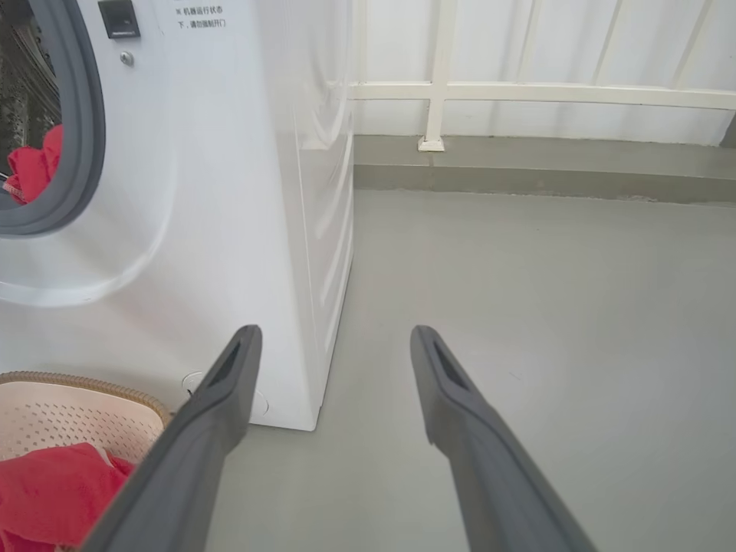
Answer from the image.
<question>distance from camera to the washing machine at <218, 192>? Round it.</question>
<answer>Seen from the camera, the washing machine at <218, 192> lies at a depth of 27 cm.</answer>
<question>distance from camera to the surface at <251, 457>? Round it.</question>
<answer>Seen from the camera, the surface at <251, 457> lies at a depth of 46 cm.</answer>
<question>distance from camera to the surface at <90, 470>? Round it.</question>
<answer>Seen from the camera, the surface at <90, 470> lies at a depth of 35 cm.</answer>
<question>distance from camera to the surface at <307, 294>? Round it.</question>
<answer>Seen from the camera, the surface at <307, 294> lies at a depth of 37 cm.</answer>
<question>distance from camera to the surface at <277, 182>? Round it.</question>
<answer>Seen from the camera, the surface at <277, 182> lies at a depth of 26 cm.</answer>
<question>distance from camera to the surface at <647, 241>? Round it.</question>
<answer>Seen from the camera, the surface at <647, 241> lies at a depth of 89 cm.</answer>
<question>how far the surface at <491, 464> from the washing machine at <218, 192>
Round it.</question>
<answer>In the real scene, the surface at <491, 464> and the washing machine at <218, 192> are separated by 26 cm, point to point.</answer>
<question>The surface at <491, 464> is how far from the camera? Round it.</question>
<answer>By my estimate, the surface at <491, 464> is 7 cm from the camera.</answer>
